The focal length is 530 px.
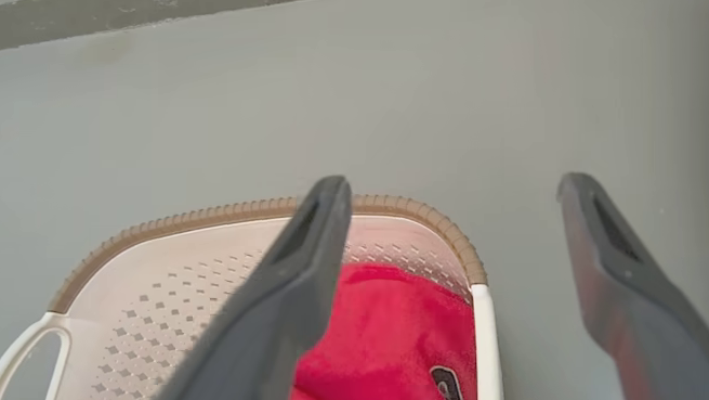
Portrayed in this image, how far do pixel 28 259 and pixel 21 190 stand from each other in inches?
4.28

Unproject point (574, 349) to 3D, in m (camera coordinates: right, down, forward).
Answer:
(0.150, 0.103, 0.353)

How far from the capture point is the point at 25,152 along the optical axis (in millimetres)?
727

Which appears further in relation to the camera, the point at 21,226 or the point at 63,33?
the point at 63,33

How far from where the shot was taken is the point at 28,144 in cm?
73.0

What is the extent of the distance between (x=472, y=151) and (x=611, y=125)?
0.390 feet

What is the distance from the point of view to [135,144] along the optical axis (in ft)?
2.12

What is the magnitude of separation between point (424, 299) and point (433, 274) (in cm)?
1.6

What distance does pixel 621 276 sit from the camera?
0.08m

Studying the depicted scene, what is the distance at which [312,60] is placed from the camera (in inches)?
23.23

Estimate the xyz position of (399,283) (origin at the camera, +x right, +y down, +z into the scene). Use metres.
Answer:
(0.029, 0.051, 0.332)

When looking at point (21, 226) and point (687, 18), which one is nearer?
point (687, 18)

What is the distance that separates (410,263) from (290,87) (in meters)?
0.32

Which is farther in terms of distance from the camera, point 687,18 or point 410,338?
point 687,18

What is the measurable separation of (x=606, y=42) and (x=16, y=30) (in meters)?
0.83

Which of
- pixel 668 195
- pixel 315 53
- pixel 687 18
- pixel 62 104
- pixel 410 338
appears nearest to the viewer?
pixel 410 338

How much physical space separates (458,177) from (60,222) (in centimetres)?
45.4

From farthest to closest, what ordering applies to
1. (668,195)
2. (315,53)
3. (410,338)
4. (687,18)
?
(315,53)
(687,18)
(668,195)
(410,338)

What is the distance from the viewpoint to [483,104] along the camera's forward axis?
0.47m

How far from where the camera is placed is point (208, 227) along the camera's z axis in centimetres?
35.9

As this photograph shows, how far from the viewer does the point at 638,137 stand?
39.6 cm

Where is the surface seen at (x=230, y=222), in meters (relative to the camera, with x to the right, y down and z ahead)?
(-0.077, 0.014, 0.354)

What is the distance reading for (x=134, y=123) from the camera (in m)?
0.67
